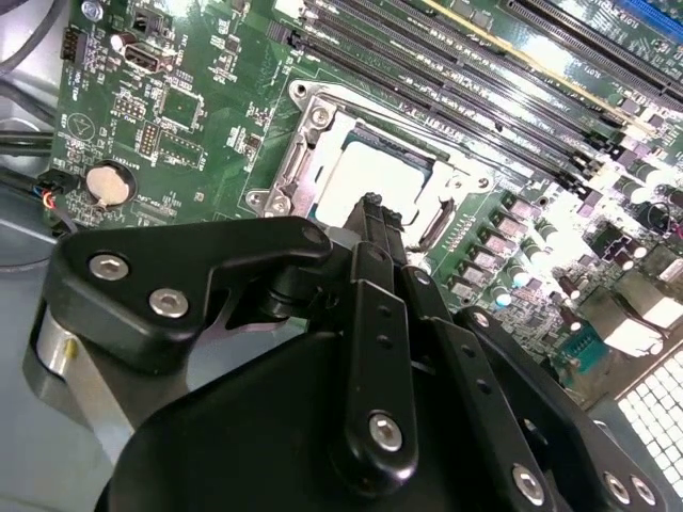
1. Next: the spot at pixel [316, 86] or the spot at pixel [163, 253], which is closer to the camera?
spot at pixel [163, 253]
2. Camera distance of the spot at pixel [667, 142] (mm)? Number only.
188
3. What's the as-the-crow-flies distance from the spot at pixel [316, 86] to the spot at pixel [45, 493] (mm)? Number only.
175
4. Checking: how far is the spot at pixel [291, 33] from my camera right now (mm)? Number only.
167
5. Where along the depth axis is the spot at pixel [286, 20], counting from the camera (mm)? Number only.
167
6. Depth estimate for the spot at pixel [527, 129], please. [mm] Number only.
185
7. i need the depth for the spot at pixel [45, 493]
[mm] Number only.
133
8. How far would I have to move to get from the spot at pixel [667, 142] to the spot at pixel [286, 20] in a straight line (mm)? Number only.
175
